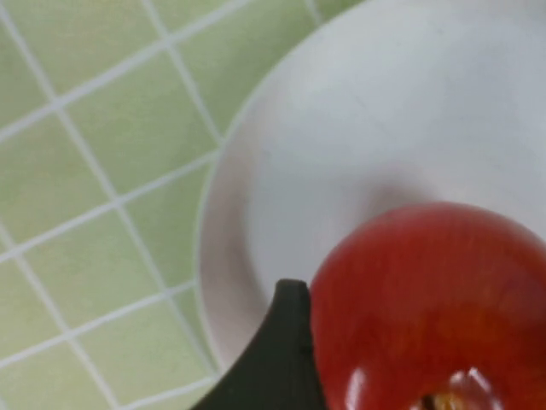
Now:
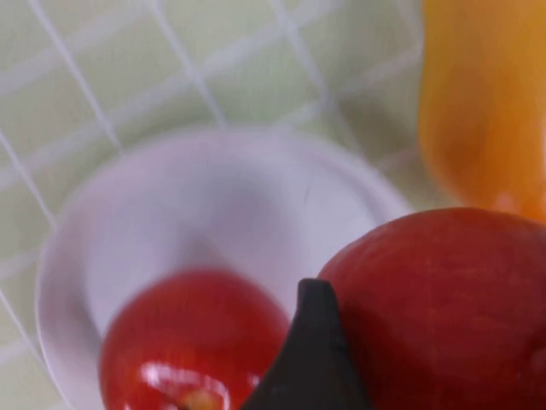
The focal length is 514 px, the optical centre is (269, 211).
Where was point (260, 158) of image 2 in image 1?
[517, 47]
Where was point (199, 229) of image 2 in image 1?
[409, 148]
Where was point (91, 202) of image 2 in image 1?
[275, 100]
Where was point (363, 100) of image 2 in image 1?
out of view
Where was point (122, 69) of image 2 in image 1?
out of view
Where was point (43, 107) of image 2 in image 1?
out of view
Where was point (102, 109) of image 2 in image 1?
out of view
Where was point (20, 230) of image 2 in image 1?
[158, 140]
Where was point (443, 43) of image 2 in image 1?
out of view
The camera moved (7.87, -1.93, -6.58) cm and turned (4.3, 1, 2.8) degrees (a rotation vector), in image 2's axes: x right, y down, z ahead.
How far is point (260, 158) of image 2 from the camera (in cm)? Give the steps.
In image 1: (517, 47)
Lens distortion: small
Corrected for the turn = (517, 47) rotated by (-4.3, -1, -2.8) degrees = (494, 78)
Parallax in x = 494 - 260 = 234 px
Pixels from centre = 494 - 269 = 225 px
Depth = (focal length * move right - pixels from centre * move ahead) / parallax = (514 * 7.87 - 225 * (-6.58)) / 234 = (4045.18 - (-1480.5)) / 234 = 5525.68 / 234 = 23.6 cm
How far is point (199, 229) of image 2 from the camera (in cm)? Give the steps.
In image 1: (409, 148)
Lens distortion: small
Corrected for the turn = (409, 148) rotated by (-4.3, -1, -2.8) degrees = (396, 181)
Parallax in x = 396 - 199 = 197 px
Pixels from centre = 396 - 269 = 127 px
Depth = (focal length * move right - pixels from centre * move ahead) / parallax = (514 * 7.87 - 127 * (-6.58)) / 197 = (4045.18 - (-835.66)) / 197 = 4880.84 / 197 = 24.8 cm
